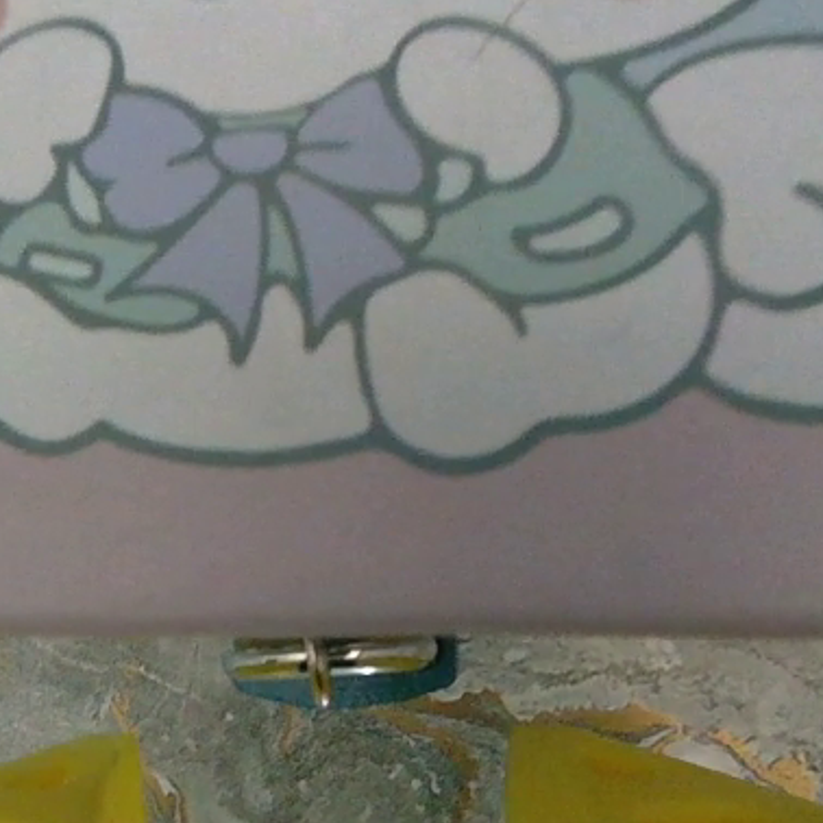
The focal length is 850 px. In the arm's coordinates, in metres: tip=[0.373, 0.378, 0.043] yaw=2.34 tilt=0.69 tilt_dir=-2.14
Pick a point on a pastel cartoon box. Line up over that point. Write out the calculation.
Pastel cartoon box: pixel (314, 255)
Where the gripper would land: (356, 748)
Gap right in the image: about 0.011 m (measured parallel to the ground, though from here the point appears left of the landing spot)
Gap up in the image: about 0.034 m
Image right, in the arm's axes = (cos(yaw), sin(yaw)) = (cos(2.34), sin(2.34)) = (-0.696, 0.718)
Image up, in the arm's axes = (-sin(yaw), cos(yaw)) = (-0.718, -0.696)
Move = gap right * image right + gap up * image up = 0.011 * (-0.696, 0.718) + 0.034 * (-0.718, -0.696) = (-0.032, -0.016) m
Target = tip + move = (0.373, 0.378) + (-0.032, -0.016) = (0.341, 0.362) m
Length of the move = sqrt((-0.032)^2 + (-0.016)^2) = 0.036 m
Lined up already (within 0.02 m)? 0.036 >= 0.02, so no
